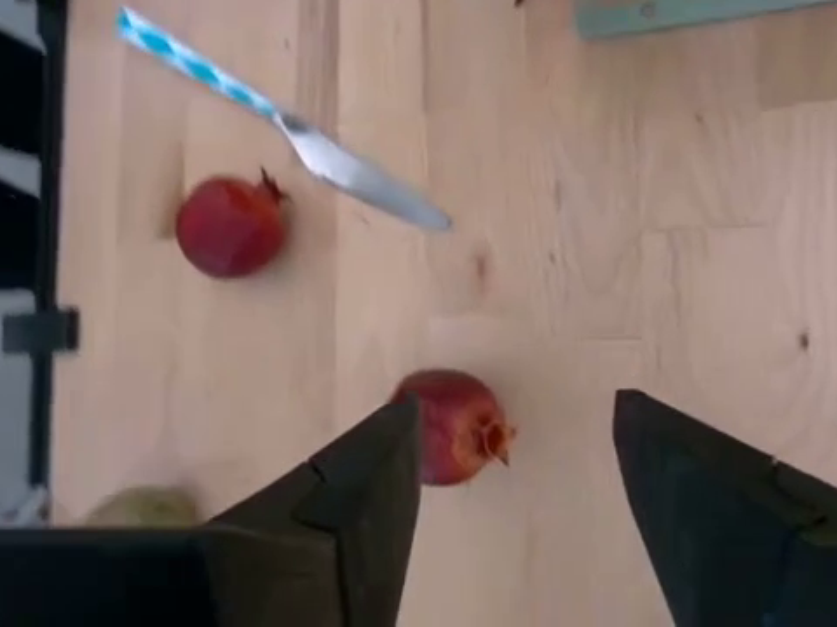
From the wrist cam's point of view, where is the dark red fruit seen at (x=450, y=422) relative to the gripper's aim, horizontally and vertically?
left: 0.015 metres, down: 0.053 metres

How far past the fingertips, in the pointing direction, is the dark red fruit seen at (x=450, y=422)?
0.084 metres

